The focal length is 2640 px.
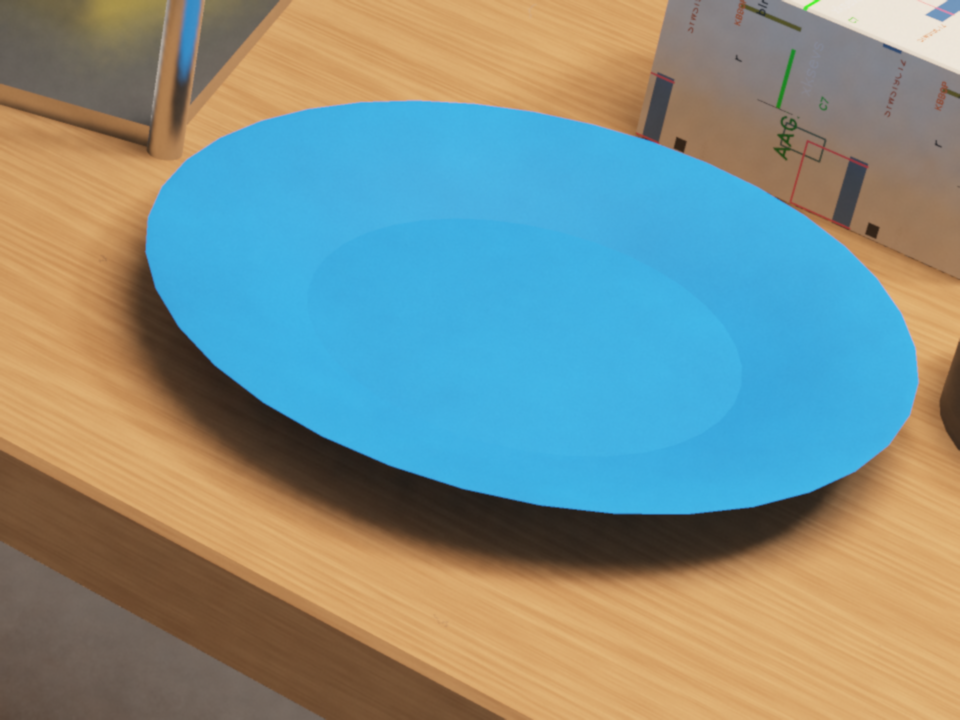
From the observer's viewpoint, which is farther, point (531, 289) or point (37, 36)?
point (37, 36)

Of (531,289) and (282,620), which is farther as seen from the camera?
(531,289)

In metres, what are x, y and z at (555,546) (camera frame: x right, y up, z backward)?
(0.019, -0.046, -0.653)

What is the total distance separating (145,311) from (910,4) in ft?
0.89

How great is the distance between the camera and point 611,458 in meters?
0.68

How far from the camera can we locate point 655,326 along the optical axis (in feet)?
2.45

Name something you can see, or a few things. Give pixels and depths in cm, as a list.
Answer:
- plate (532, 307): 74.3 cm

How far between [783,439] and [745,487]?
0.04 metres

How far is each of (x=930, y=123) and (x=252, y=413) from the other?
9.68 inches

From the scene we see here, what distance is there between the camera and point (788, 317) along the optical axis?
753 mm

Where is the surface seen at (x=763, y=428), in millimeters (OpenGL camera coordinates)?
(75, -18, -701)

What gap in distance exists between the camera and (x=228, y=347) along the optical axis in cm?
67.0

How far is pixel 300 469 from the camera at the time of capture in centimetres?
66.0

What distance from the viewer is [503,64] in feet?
2.91

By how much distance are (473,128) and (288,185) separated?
7.2 centimetres

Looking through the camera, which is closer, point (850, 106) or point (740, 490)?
point (740, 490)

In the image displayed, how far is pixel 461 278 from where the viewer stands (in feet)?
2.46

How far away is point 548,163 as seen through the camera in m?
0.80
